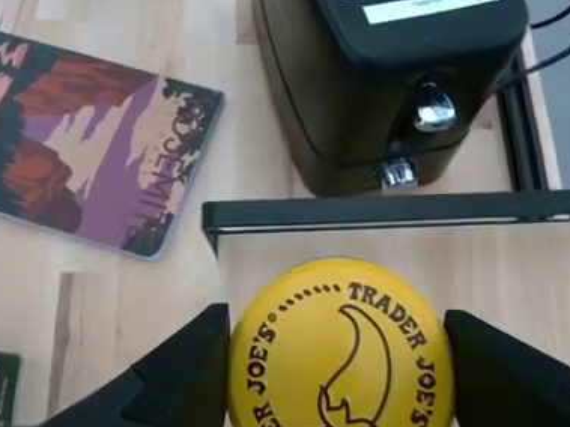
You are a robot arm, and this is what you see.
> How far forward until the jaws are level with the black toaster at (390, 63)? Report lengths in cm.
That'd be 17 cm.
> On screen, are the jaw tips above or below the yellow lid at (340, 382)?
The jaw tips appear above the yellow lid at (340, 382) in the camera image.
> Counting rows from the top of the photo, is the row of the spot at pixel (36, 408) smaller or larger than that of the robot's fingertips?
The row number is larger for the spot at pixel (36, 408).
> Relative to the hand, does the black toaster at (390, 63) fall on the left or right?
Right, as far as I can tell.
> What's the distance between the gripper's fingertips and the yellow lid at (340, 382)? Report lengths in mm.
16 mm, roughly.
